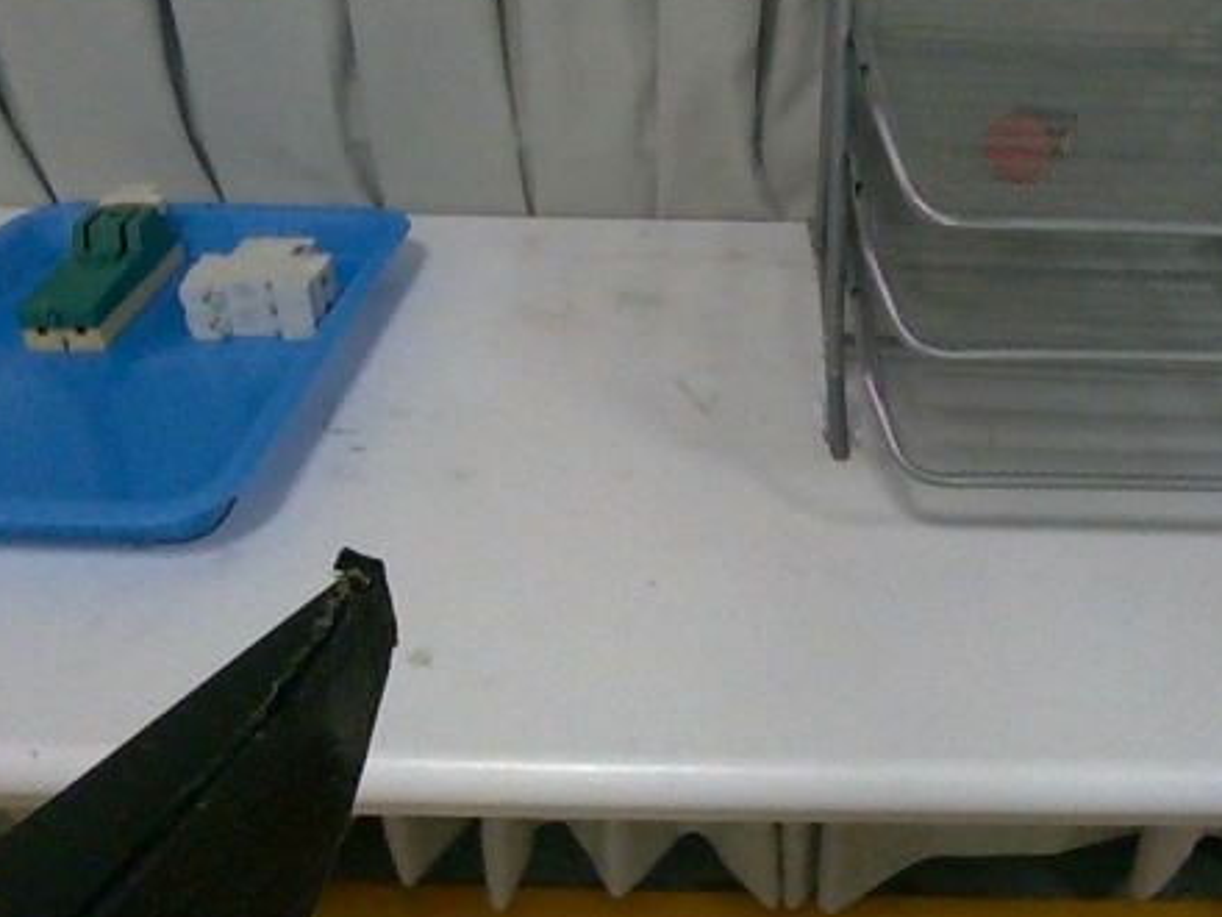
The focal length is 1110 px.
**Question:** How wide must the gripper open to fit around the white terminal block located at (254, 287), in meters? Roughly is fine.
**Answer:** About 0.08 meters.

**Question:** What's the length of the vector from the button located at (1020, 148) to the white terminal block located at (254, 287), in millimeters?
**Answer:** They're about 452 millimeters apart.

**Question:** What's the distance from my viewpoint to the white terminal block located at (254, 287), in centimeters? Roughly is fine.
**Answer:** Maybe 62 centimeters.

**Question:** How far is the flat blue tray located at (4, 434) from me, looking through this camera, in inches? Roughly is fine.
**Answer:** 22 inches from the camera.

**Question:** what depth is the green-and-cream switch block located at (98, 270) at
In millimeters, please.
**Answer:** Somewhere near 640 millimeters.

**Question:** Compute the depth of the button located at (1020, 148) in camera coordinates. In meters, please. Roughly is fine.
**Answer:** Around 0.67 meters.

